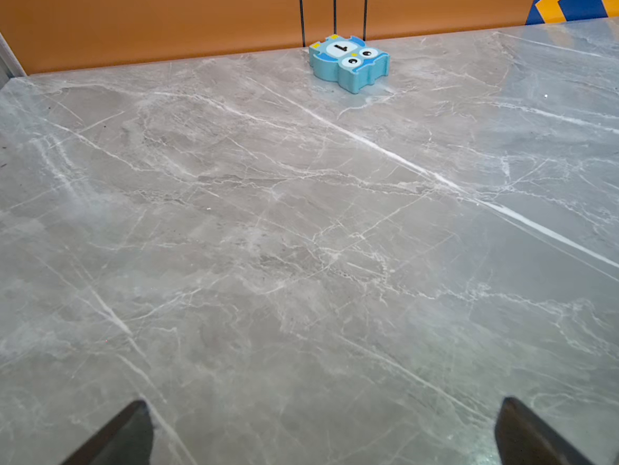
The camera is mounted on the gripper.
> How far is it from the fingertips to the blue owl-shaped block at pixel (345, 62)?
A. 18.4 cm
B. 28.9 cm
B
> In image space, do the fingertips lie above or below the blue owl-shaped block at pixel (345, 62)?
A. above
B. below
B
